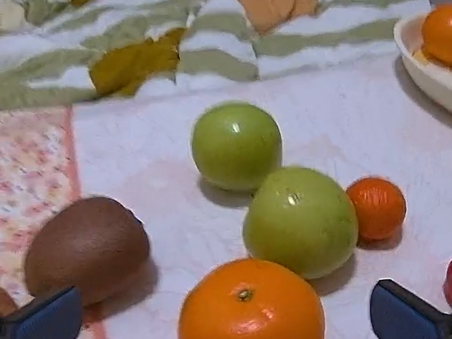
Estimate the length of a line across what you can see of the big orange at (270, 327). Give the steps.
Physical size ≈ 5.8 cm
Opposite edges: (178, 327), (324, 327)
Apparent size = 324 − 178 = 146 px
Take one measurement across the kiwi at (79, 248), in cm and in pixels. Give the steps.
Physical size ≈ 4.6 cm
Opposite edges: (57, 213), (109, 296)
Apparent size = √((109 − 57)² + (296 − 213)²) = 98 px
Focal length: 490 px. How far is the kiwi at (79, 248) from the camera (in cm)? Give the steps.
Depth = focal length × physical size ÷ apparent size = 490 × 4.6 ÷ 98 = 23.0 cm
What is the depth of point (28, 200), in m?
0.28
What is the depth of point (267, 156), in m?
0.27
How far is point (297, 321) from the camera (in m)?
0.18
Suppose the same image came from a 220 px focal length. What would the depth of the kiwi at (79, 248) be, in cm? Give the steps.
Depth = focal length × physical size ÷ apparent size = 220 × 4.6 ÷ 98 = 10.3 cm
